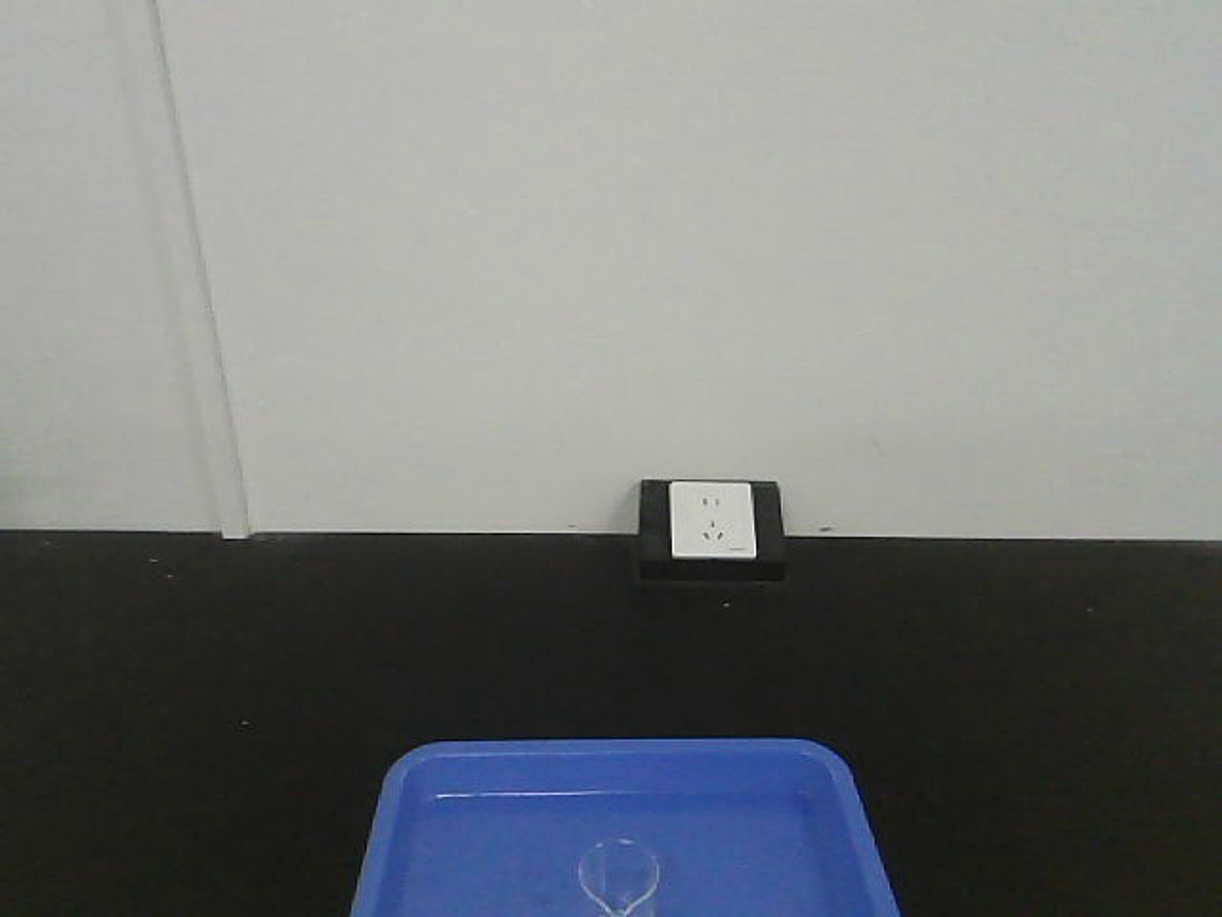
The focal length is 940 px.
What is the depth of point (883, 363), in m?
0.941
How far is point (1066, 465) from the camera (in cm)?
99.3
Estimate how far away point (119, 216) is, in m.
0.890
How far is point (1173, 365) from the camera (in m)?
0.938
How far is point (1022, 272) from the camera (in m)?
0.909
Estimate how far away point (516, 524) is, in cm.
102.5
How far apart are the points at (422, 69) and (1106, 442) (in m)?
0.772
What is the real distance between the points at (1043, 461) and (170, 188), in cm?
90.9
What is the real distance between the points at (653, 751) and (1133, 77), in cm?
70.5
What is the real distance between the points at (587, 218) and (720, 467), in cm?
29.2
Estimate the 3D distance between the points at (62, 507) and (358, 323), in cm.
41.0
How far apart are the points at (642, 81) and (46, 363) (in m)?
0.657
